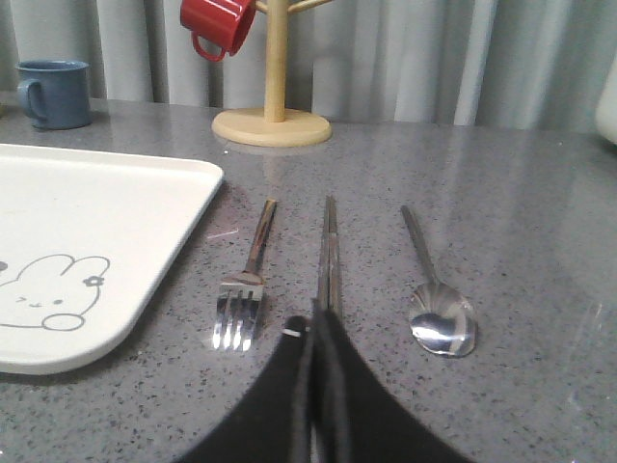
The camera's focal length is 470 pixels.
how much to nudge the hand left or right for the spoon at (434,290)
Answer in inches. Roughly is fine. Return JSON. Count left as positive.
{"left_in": -3}

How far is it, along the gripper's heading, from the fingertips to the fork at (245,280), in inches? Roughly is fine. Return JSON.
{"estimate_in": 6}

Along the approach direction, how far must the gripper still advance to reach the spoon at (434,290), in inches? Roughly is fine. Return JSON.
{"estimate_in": 6}

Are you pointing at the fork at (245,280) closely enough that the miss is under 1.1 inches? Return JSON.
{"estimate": false}

